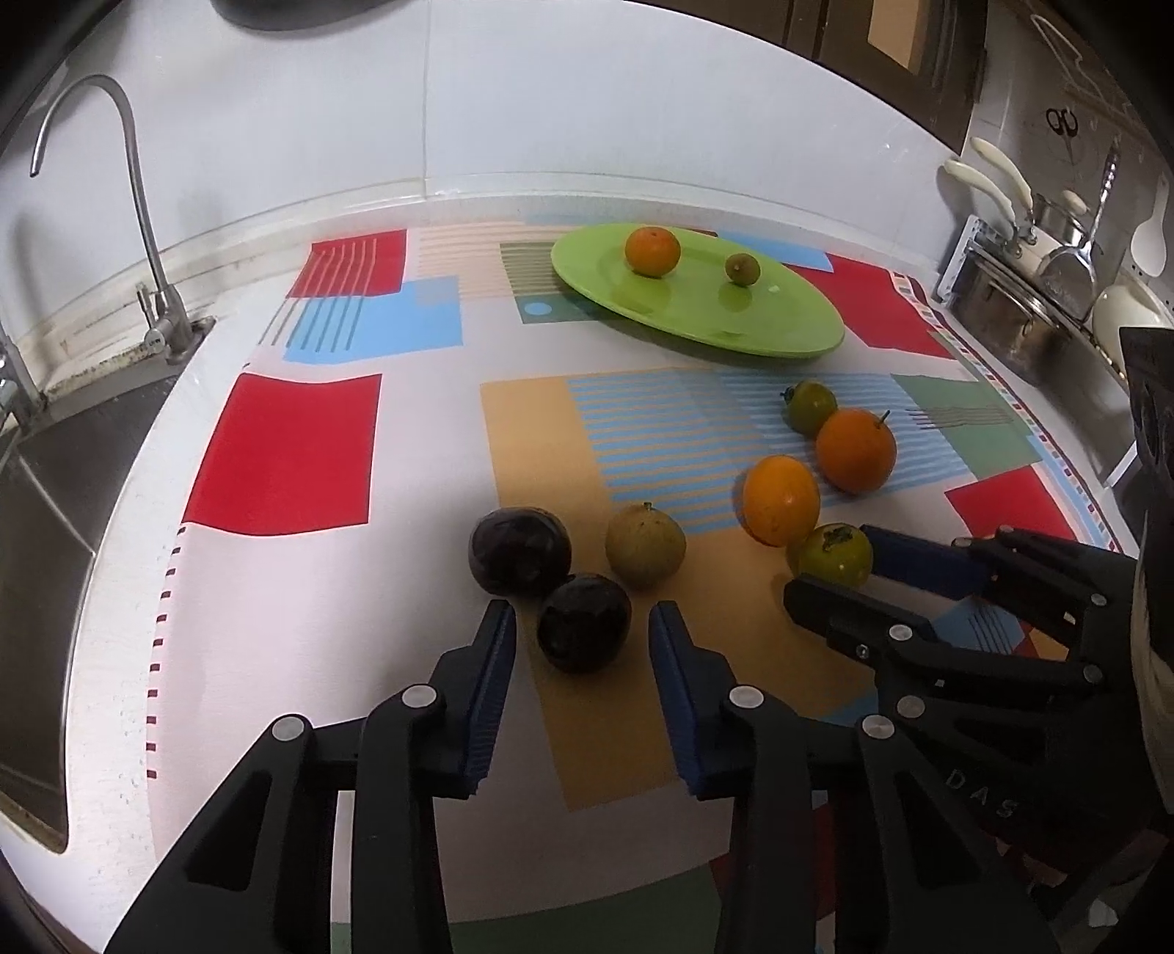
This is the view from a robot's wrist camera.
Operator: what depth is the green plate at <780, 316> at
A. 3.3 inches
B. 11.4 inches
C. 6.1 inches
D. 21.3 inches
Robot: B.
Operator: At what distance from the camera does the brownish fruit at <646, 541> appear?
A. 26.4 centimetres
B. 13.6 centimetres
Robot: B.
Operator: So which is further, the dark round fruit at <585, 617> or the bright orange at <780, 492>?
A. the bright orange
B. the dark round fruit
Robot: A.
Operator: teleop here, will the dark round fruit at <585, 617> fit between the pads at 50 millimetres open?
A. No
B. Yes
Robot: B.
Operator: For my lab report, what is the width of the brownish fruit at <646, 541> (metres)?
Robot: 0.025 metres.
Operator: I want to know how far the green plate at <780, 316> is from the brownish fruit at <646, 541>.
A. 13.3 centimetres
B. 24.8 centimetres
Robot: B.
